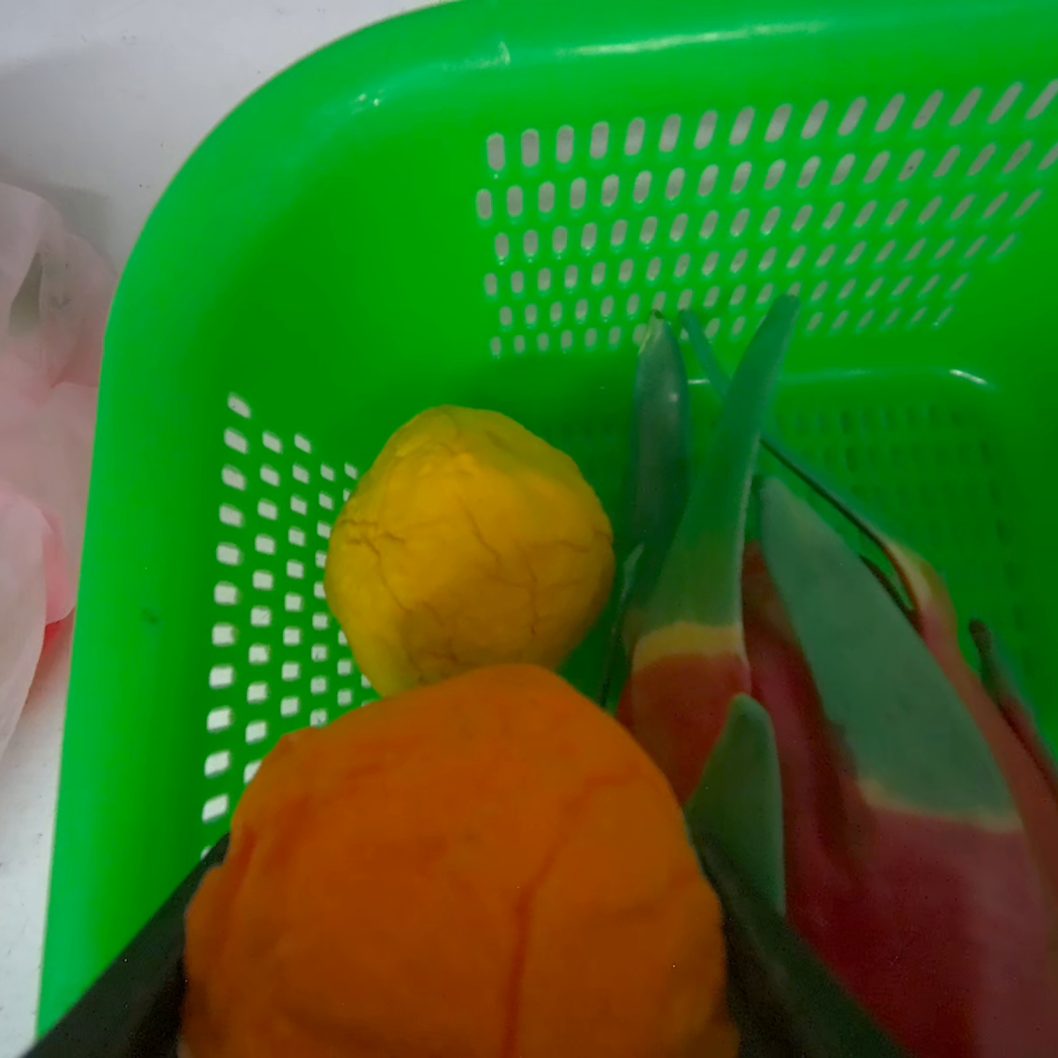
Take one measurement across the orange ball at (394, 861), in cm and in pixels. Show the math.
Physical size: about 5.5 cm
Edge pixels: (225, 861), (696, 861)
Apparent size = 696 - 225 = 471 px
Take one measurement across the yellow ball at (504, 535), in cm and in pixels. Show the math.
Physical size: about 6.5 cm
Edge pixels: (327, 565), (607, 519)
Apparent size = sqrt((607 - 327)^2 + (565 - 519)^2) = 284 px
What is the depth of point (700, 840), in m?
0.09
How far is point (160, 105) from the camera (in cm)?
24.1
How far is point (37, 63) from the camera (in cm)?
25.1
